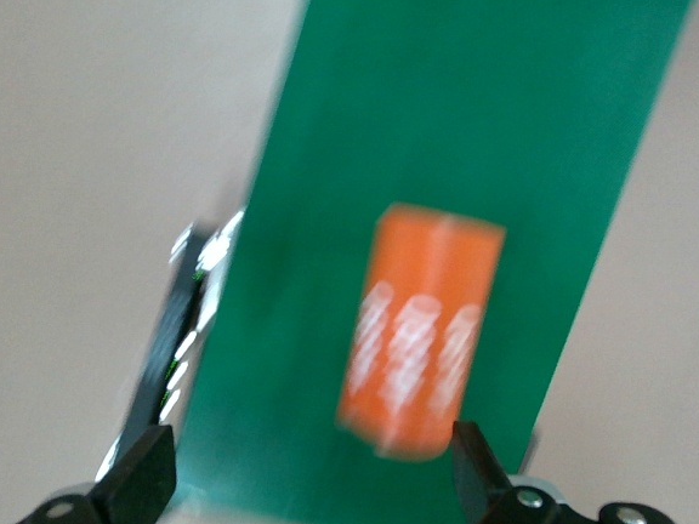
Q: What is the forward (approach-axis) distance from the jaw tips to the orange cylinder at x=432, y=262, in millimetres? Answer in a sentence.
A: In the gripper's forward direction, the gap from the tips to the orange cylinder at x=432, y=262 measures 13 millimetres.
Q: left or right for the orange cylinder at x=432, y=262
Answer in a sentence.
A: Relative to the gripper, the orange cylinder at x=432, y=262 is on the right.
